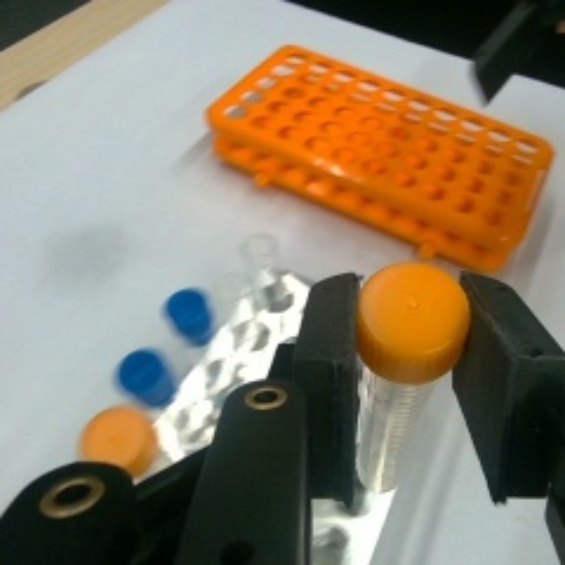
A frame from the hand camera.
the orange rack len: 23.8cm
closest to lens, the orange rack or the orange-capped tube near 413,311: the orange-capped tube
